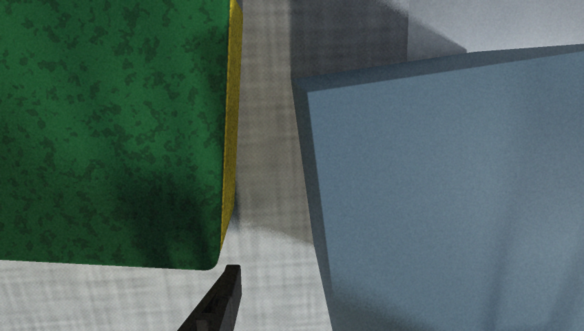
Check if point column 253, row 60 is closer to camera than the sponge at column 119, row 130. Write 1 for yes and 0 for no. 0
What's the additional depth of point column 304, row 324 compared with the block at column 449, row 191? About 3.3 inches
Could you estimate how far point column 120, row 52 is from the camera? About 3.0 inches
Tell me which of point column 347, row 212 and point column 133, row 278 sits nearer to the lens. Point column 347, row 212
